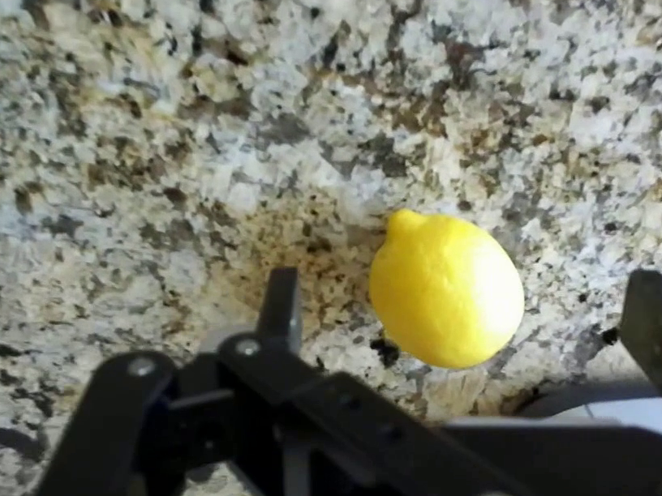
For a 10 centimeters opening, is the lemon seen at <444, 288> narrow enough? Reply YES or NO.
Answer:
YES
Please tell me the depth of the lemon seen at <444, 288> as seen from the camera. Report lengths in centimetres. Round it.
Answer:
22
